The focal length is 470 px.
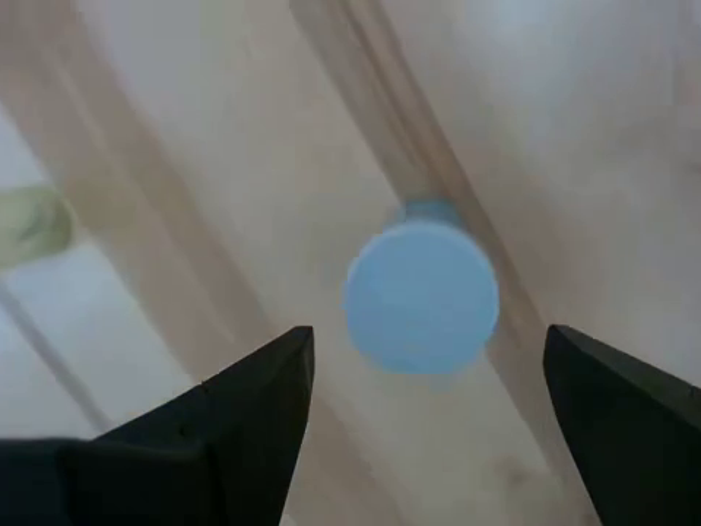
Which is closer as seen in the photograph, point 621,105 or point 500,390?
point 621,105

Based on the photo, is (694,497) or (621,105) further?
(621,105)

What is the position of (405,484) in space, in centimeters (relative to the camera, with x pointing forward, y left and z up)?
(15.3, -1.8, -7.3)

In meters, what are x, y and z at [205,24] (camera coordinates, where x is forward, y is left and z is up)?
(0.129, 0.038, 0.064)

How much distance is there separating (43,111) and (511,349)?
153 millimetres

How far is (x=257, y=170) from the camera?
0.136m

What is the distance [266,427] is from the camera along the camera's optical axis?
0.075m

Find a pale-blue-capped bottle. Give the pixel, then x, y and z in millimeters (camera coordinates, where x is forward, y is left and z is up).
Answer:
(421, 298), at (75, -11, -6)

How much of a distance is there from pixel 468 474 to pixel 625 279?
7.8 cm

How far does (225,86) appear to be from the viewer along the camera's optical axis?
0.132 m

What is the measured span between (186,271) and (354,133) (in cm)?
6.6

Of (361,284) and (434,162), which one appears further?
(434,162)

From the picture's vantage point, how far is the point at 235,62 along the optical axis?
130mm

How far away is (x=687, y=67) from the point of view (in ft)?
0.363

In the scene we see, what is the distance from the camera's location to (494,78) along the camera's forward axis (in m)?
0.119

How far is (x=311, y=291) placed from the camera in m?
0.142

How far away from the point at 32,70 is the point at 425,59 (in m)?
0.111

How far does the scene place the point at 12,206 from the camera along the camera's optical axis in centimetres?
15.2
